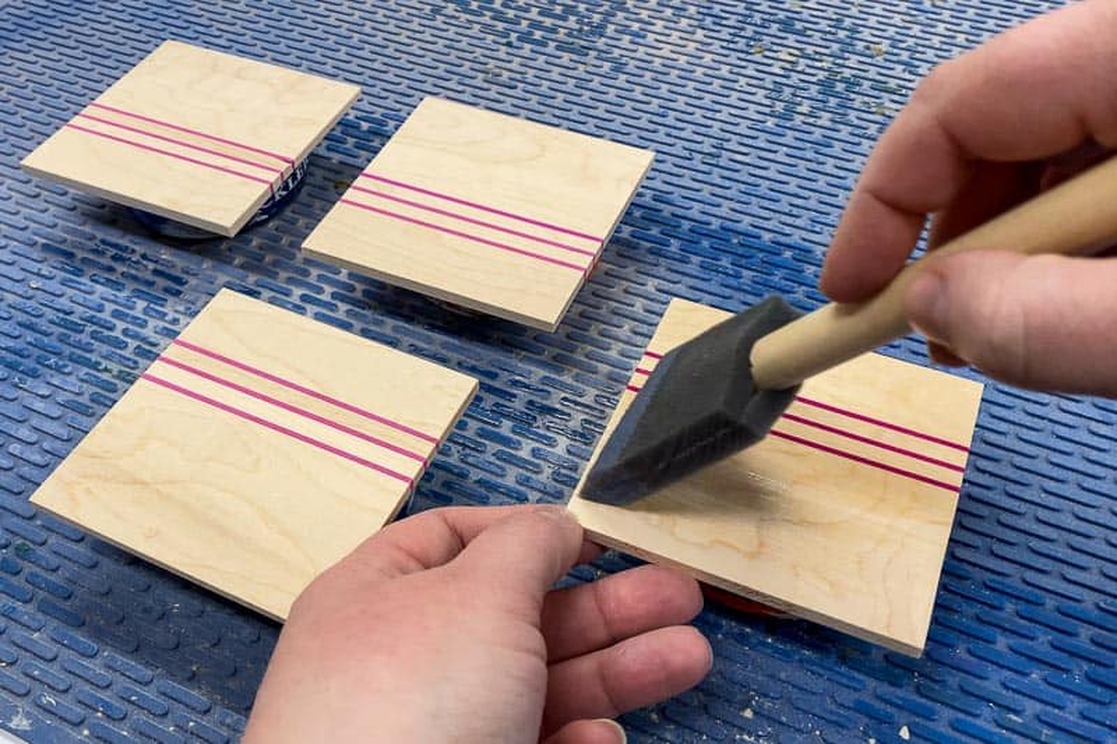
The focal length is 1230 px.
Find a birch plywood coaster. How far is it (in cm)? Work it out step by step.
Position in the image: (259, 450)
Endpoints: (32, 500), (472, 387)
Span in pixels = √((472 − 32)² + (500 − 387)²) = 454 px
Physical span ≈ 12.6 cm
Depth = focal length × physical span / span in pixels = 1230 × 12.6 / 454 = 34.1 cm
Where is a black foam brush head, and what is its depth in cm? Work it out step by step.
Position in the image: (691, 409)
Endpoints: (588, 499), (795, 311)
Span in pixels = √((795 − 588)² + (499 − 311)²) = 280 px
Physical span ≈ 6.8 cm
Depth = focal length × physical span / span in pixels = 1230 × 6.8 / 280 = 29.9 cm
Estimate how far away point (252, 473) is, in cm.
33.7
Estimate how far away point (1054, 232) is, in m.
0.233
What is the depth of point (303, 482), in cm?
33.5
